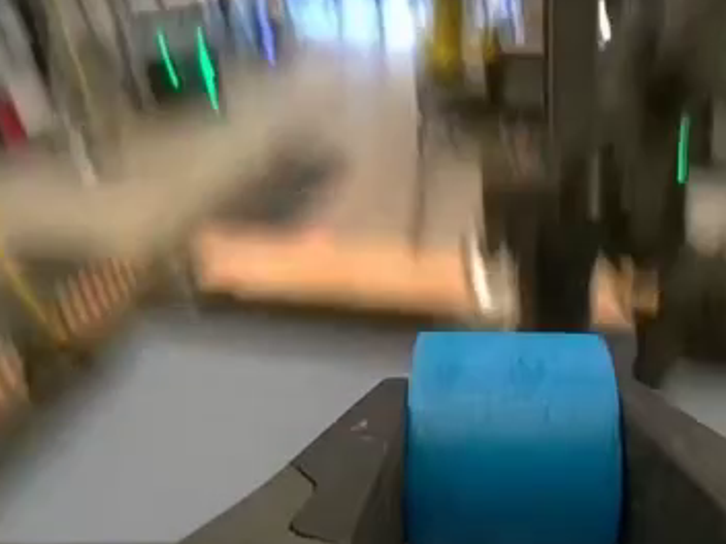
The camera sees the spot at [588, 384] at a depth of 0.088 meters.
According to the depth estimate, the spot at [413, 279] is 0.647 meters from the camera.
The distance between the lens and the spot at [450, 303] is 0.588 meters.
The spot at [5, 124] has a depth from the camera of 3.619 meters.
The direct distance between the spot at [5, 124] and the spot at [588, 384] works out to 4.045 meters.
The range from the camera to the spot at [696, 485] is 0.066 meters.
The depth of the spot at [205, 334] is 0.585 meters.
